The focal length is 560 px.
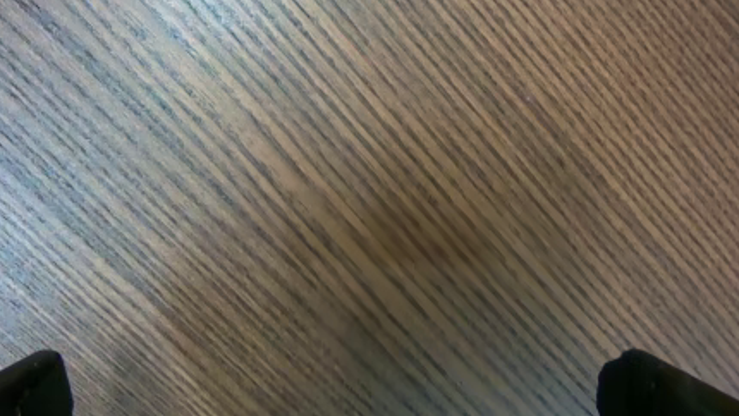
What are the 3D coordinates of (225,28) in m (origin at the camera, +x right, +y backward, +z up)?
(-0.030, -0.114, 0.038)

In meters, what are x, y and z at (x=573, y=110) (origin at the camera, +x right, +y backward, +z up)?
(0.044, -0.122, 0.021)

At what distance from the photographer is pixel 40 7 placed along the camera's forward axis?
0.110 meters

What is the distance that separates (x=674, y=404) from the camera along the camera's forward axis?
0.266ft

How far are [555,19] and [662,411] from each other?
0.078 m

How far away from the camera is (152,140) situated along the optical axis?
4.56 inches

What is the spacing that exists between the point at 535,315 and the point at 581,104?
0.157ft

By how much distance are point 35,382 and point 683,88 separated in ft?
0.448

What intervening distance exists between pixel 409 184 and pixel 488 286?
2.9 centimetres

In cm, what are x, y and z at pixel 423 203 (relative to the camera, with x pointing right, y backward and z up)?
(1.2, -12.2, 0.1)

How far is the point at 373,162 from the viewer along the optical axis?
0.120 m

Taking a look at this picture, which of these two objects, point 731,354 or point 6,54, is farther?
point 731,354

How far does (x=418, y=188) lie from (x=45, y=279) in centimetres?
8.3

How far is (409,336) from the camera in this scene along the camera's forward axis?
0.414 feet

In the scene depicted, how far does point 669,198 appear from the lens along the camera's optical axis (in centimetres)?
12.6

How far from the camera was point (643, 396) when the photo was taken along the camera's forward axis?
8.9 cm

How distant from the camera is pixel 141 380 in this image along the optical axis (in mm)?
122

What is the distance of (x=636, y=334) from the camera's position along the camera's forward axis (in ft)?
0.427

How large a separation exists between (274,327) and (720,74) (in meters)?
0.113
